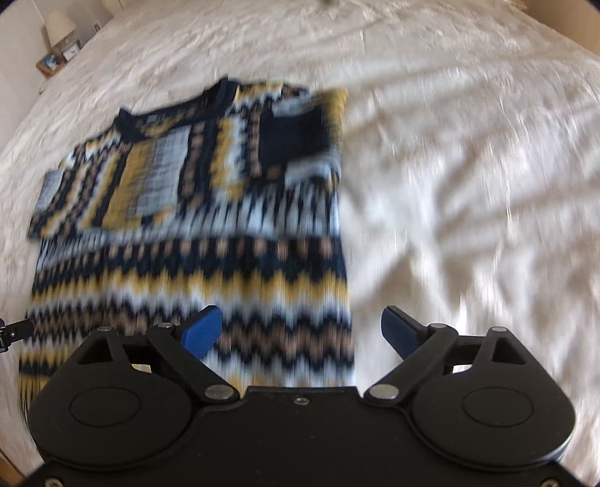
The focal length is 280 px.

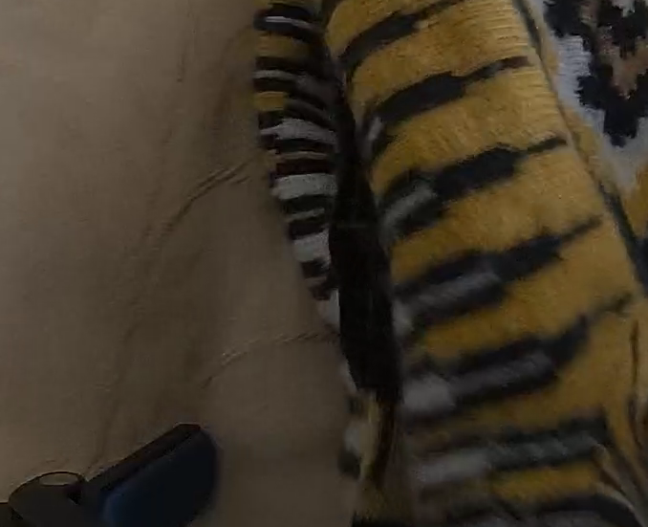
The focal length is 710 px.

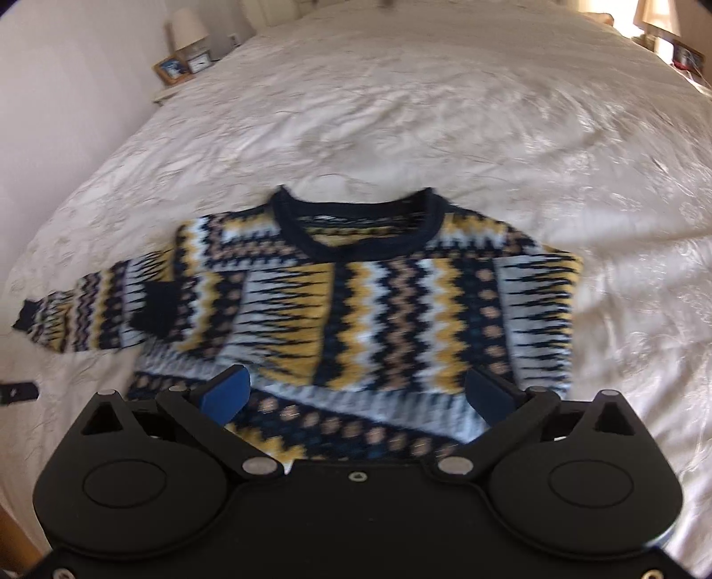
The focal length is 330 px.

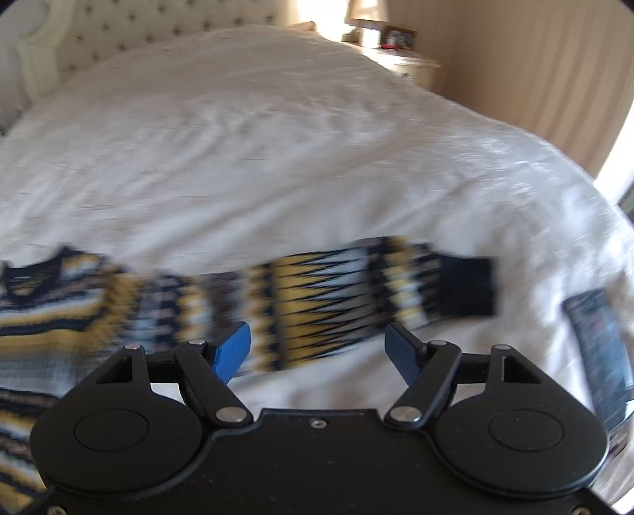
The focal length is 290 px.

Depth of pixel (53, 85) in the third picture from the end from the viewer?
5.3 inches
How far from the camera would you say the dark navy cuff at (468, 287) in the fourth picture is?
9.7 inches
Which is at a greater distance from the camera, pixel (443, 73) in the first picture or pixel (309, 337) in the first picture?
pixel (443, 73) in the first picture
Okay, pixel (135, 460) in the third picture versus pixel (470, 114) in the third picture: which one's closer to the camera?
pixel (135, 460) in the third picture
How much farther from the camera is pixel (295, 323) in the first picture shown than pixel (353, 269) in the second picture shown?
1.8 inches
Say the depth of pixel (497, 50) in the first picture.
11.0 inches
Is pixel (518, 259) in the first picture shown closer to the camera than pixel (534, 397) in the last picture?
nope
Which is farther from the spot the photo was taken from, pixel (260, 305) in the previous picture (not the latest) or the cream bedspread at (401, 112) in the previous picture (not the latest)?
the cream bedspread at (401, 112) in the previous picture (not the latest)
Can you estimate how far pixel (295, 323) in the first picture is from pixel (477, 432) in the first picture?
5.7 inches
